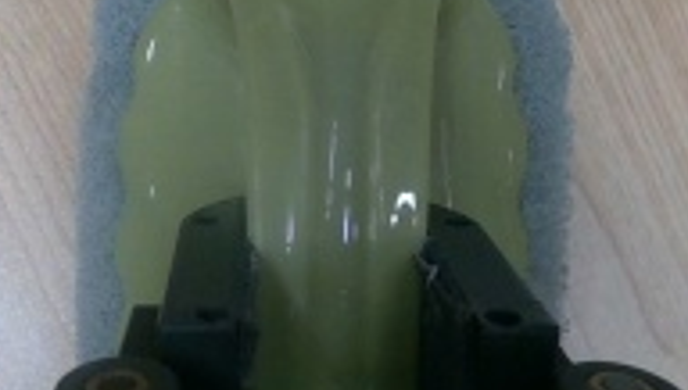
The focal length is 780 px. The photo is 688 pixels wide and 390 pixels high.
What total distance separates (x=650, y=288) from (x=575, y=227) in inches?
0.93

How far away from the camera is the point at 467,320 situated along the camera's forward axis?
3.09 inches

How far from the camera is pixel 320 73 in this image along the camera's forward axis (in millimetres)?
92

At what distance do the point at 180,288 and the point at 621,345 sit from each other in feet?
0.448

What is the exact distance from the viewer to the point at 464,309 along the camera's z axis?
0.263ft

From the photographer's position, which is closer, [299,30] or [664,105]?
[299,30]

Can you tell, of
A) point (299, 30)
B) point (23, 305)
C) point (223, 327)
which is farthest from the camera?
point (23, 305)

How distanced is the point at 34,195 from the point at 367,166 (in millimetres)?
93

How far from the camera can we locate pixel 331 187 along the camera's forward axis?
0.090m

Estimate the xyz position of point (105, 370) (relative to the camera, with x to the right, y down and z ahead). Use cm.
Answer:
(-2.3, 1.7, 7.1)

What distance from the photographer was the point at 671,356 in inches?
7.48

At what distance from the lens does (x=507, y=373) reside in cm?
7.7

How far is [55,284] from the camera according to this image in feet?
0.512

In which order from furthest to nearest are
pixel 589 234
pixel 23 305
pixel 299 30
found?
pixel 589 234, pixel 23 305, pixel 299 30

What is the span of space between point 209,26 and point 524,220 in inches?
2.36

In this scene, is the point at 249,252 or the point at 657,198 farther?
the point at 657,198

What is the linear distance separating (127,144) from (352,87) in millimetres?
34

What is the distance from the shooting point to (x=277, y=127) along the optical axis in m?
0.091

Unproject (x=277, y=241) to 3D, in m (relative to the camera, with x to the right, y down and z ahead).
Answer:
(-0.008, 0.005, 0.089)

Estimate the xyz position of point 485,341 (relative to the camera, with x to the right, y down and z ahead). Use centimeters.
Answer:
(1.3, 1.4, 7.6)

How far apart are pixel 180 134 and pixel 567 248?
4.38 inches

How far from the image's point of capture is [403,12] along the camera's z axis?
0.096 meters
